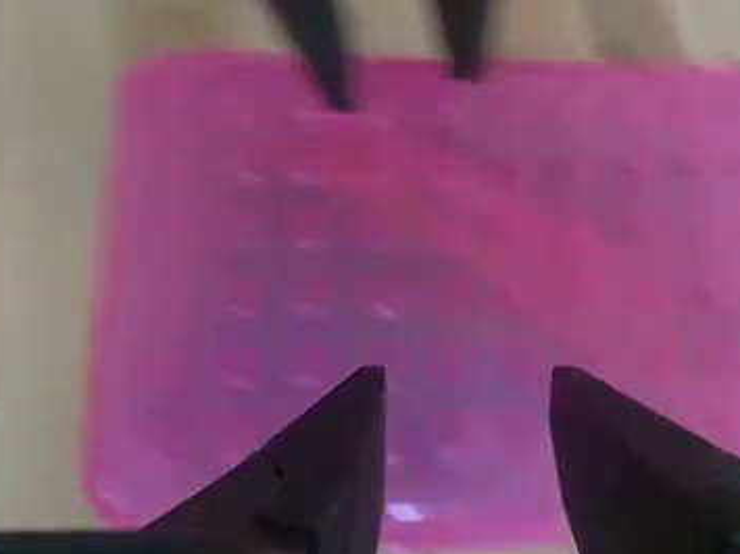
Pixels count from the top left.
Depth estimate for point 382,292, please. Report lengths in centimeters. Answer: 18.2 cm.
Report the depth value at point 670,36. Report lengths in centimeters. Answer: 26.3 cm.
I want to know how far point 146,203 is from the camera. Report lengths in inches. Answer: 7.8 in.
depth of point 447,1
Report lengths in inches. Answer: 6.3 in.
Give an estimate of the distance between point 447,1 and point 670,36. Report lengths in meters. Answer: 0.148 m.
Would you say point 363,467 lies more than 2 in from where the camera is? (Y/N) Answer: Y.
